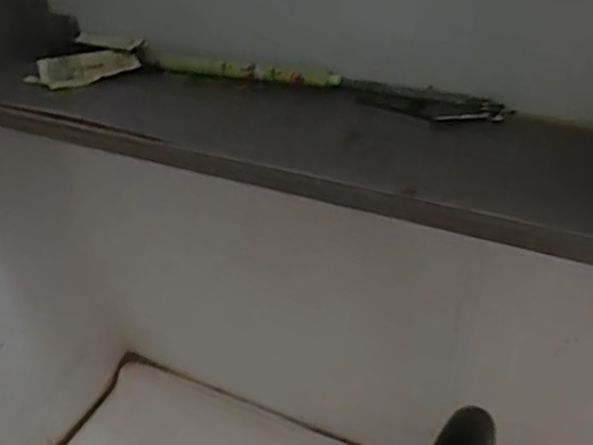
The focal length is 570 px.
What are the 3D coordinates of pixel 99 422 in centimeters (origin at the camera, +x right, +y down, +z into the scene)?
(-21.4, 21.8, 62.6)

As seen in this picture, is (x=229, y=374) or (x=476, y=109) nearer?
(x=476, y=109)

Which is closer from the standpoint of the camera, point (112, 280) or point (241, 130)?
point (241, 130)

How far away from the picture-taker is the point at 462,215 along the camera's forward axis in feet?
0.83

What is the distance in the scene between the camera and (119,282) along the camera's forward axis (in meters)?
0.64

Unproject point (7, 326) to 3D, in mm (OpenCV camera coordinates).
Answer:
(-267, 96, 530)

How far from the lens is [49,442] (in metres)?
0.60

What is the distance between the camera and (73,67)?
15.19 inches

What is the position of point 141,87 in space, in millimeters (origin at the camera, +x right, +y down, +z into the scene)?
(-101, -89, 376)

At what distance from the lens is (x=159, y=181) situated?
644 millimetres

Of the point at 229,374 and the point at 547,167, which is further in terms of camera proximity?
the point at 229,374

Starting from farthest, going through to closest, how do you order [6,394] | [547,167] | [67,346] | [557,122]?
[67,346], [6,394], [557,122], [547,167]

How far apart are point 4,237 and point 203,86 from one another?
0.25 meters

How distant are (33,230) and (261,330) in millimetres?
342

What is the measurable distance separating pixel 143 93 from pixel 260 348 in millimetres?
477

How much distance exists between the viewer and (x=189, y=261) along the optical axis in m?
0.71

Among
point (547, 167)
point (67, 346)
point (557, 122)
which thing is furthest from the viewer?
point (67, 346)

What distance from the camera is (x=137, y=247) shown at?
64.9 centimetres

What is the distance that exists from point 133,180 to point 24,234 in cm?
13.3

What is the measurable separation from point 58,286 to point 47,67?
0.27m

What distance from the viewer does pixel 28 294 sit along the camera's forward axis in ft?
1.78

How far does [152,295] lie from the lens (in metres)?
0.68

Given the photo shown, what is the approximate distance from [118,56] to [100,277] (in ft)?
0.96
